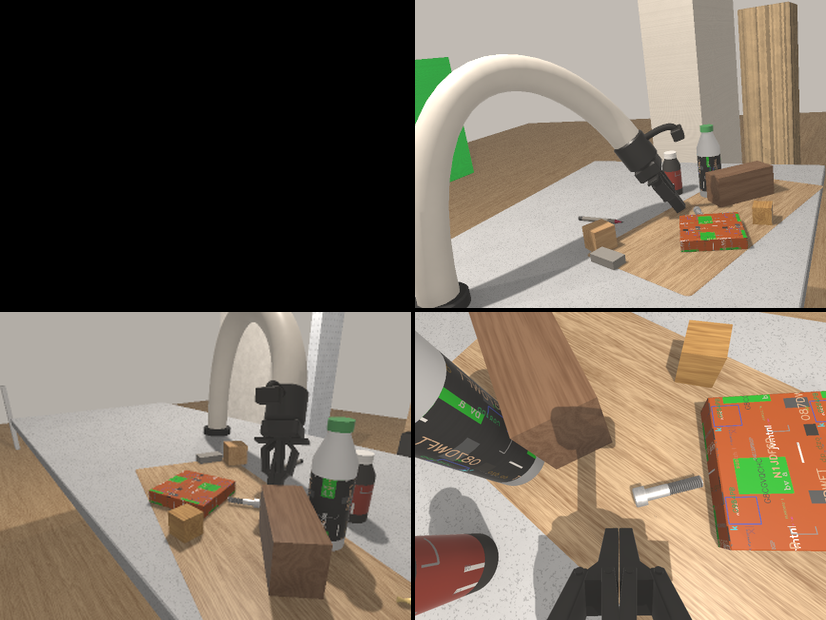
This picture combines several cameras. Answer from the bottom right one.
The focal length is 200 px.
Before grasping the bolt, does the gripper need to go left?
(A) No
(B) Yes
(A)
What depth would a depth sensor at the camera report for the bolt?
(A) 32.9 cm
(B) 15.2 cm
(B)
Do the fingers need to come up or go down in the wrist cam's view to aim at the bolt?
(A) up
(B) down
(A)
